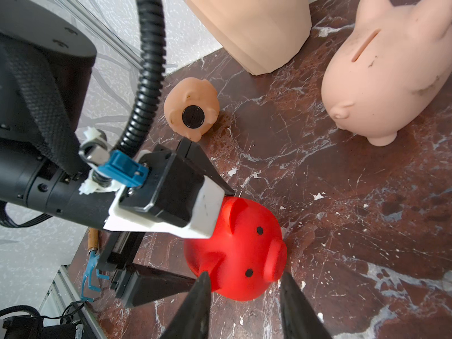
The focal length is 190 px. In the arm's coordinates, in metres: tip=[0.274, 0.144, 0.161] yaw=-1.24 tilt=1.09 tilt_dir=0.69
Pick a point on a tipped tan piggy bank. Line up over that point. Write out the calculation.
Tipped tan piggy bank: at (190, 113)
Spot straight below the gripper: (324, 284)
Offset right in the picture ≈ -0.186 m
Offset up in the picture ≈ 0.278 m
Picture right, in the arm's axes = (cos(yaw), sin(yaw)) = (cos(-1.24), sin(-1.24)) = (0.325, -0.946)
Picture up, in the arm's axes = (-sin(yaw), cos(yaw)) = (0.946, 0.325)
Move = offset right × picture right + offset up × picture up = -0.186 × (0.325, -0.946) + 0.278 × (0.946, 0.325) = (0.203, 0.266) m
Goal = tip + move = (0.274, 0.144) + (0.203, 0.266) = (0.477, 0.410) m
Distance to move = √(0.203² + 0.266²) = 0.335 m
Lined up before the move (within 0.02 m)? 0.335 ≥ 0.02, so no
